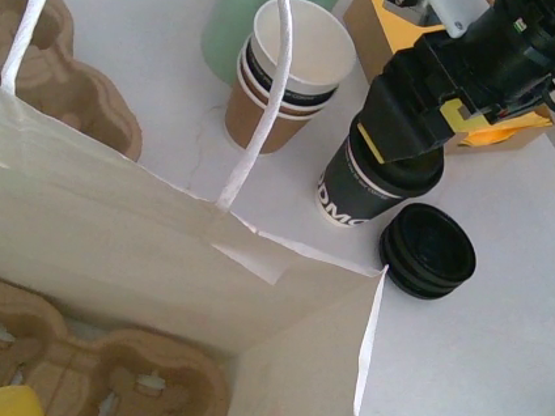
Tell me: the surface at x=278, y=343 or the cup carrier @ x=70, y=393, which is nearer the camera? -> The nearer one is the surface at x=278, y=343.
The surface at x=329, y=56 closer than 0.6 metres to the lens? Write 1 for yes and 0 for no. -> 1
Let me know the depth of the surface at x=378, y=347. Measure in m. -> Roughly 0.471 metres.
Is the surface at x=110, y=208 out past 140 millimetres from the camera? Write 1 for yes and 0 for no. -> 1
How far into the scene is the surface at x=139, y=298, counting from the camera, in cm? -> I'd estimate 30.1 centimetres.
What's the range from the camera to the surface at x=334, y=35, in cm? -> Estimated at 42.6 centimetres.
